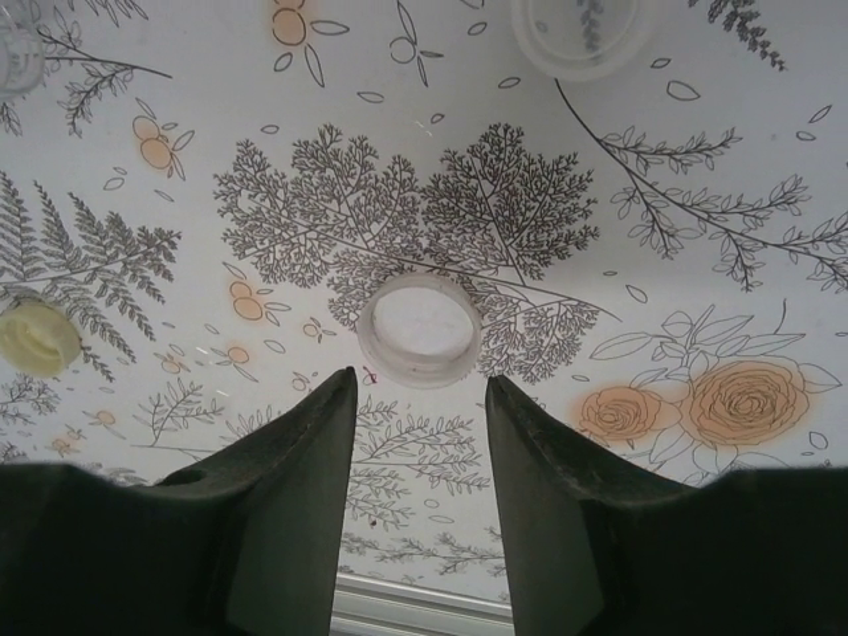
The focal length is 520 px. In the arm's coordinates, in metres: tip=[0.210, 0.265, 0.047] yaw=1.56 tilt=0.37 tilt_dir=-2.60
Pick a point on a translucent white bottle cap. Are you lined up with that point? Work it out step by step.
Translucent white bottle cap: pixel (419, 327)
Going straight down, the gripper lands at: (443, 315)
Error right in the image: about -0.008 m
Error up in the image: about -0.006 m
Image right, in the arm's axes = (cos(yaw), sin(yaw)) = (cos(1.56), sin(1.56)) = (0.011, 1.000)
Image up, in the arm's axes = (-sin(yaw), cos(yaw)) = (-1.000, 0.011)
Move = error right * image right + error up * image up = -0.008 * (0.011, 1.000) + (-0.006) * (-1.000, 0.011) = (0.006, -0.008) m
New position = tip + move = (0.210, 0.265) + (0.006, -0.008) = (0.216, 0.257) m
Length of the move = sqrt(0.006^2 + (-0.008)^2) = 0.010 m
Lined up (within 0.02 m)? 0.010 < 0.02, so yes
